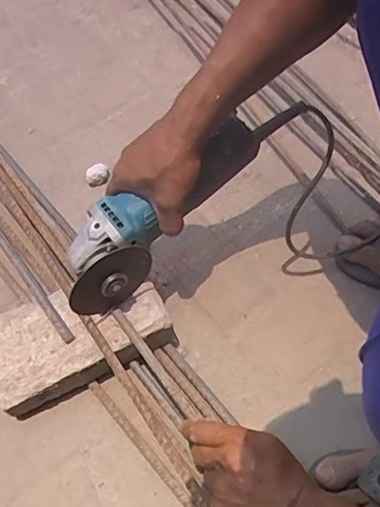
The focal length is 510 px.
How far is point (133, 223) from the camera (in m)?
0.52
